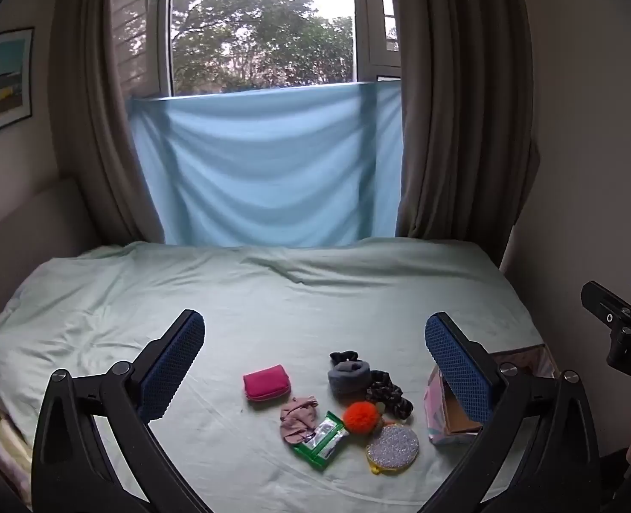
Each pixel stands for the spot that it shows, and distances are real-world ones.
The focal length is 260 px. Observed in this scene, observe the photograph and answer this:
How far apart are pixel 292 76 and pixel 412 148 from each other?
567 millimetres

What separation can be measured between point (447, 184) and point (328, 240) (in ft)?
2.002

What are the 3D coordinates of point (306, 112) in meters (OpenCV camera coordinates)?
(-0.034, -0.569, 0.936)

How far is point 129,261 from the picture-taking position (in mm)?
943

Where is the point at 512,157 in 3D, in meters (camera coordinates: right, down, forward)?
(0.794, -0.383, 0.783)

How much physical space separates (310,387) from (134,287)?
2.466 ft

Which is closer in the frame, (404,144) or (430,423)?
(430,423)

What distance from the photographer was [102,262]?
874 mm

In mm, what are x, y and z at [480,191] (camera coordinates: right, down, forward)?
(687, -261, 913)

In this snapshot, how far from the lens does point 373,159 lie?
1.040m

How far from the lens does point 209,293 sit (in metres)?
0.818

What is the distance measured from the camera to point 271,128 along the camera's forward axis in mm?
973

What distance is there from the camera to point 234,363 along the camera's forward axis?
1.978 ft

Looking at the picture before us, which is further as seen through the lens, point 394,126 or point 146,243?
point 146,243

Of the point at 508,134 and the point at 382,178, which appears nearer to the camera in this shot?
the point at 508,134

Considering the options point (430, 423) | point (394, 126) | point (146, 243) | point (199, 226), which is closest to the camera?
point (430, 423)

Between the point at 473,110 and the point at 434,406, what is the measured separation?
93.9 centimetres

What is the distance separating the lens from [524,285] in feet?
2.706

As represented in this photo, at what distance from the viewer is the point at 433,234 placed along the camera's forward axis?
3.205 feet

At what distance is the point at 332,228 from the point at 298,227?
15.9cm

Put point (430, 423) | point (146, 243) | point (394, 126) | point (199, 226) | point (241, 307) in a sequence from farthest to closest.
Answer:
point (199, 226), point (146, 243), point (394, 126), point (241, 307), point (430, 423)

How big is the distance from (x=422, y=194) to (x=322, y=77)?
24.28 inches

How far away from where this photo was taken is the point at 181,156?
103.2 cm
